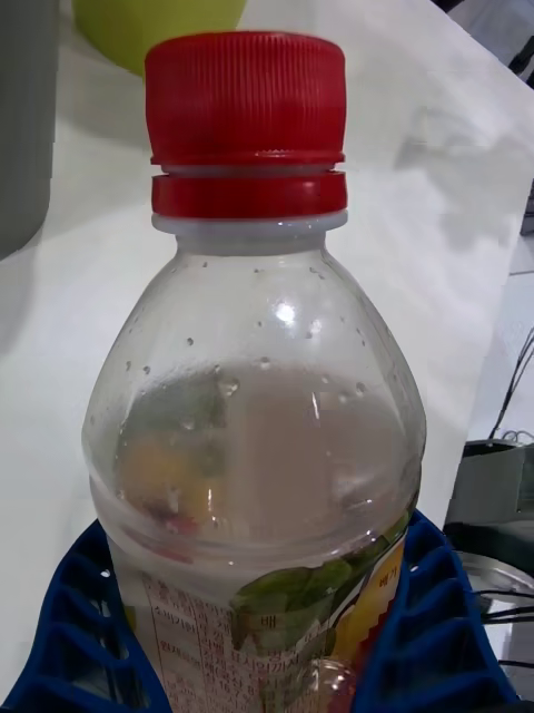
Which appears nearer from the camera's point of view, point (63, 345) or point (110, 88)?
point (63, 345)

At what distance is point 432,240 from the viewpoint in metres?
0.525

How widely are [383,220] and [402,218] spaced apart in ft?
0.099

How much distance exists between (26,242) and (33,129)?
114 millimetres

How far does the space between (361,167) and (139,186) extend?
26.8 centimetres

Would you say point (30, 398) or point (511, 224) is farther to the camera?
point (511, 224)

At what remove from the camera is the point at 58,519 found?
289 mm

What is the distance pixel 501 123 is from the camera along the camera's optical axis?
67.6cm

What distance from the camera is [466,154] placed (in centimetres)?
61.3

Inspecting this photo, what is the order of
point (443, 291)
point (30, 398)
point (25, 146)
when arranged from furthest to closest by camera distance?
point (443, 291), point (30, 398), point (25, 146)

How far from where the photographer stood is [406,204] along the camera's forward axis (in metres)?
0.528

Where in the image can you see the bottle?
(259, 447)

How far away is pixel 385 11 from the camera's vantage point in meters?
0.646

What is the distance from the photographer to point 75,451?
307mm

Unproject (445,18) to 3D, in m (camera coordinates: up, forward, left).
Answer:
(0.556, 0.709, -0.295)

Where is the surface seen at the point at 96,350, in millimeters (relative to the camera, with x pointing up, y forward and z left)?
(6, 334, 130)

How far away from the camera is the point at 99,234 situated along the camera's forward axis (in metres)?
0.366

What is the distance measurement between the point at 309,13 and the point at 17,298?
53.8cm
